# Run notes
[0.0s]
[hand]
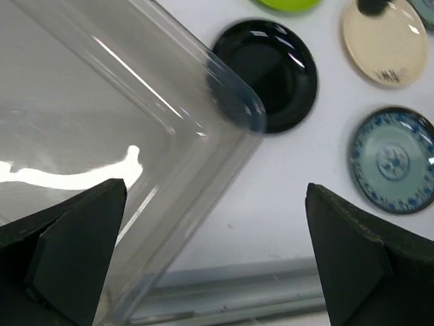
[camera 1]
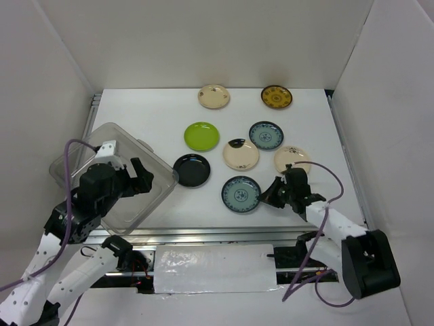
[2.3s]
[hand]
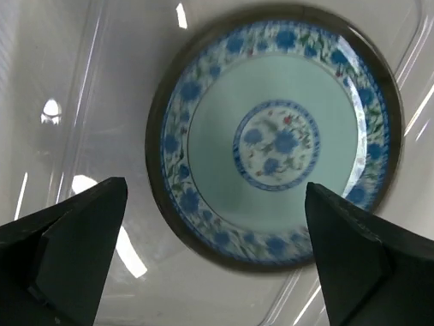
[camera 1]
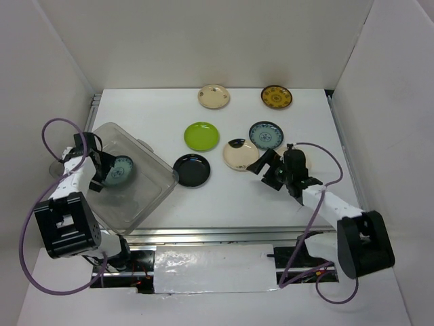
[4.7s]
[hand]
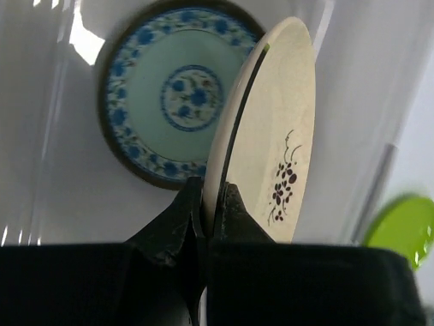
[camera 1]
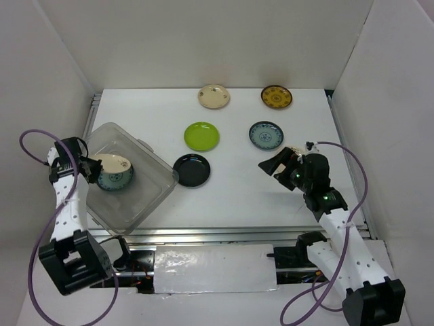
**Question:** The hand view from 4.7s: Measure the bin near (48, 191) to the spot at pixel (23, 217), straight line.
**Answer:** about 2.6 centimetres

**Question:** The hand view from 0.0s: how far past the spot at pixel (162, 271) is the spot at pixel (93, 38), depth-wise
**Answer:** about 9.2 centimetres

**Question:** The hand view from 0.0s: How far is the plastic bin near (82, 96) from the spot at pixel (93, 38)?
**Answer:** about 7.0 centimetres

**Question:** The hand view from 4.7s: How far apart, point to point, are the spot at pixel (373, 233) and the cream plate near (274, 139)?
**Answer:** about 32.5 centimetres

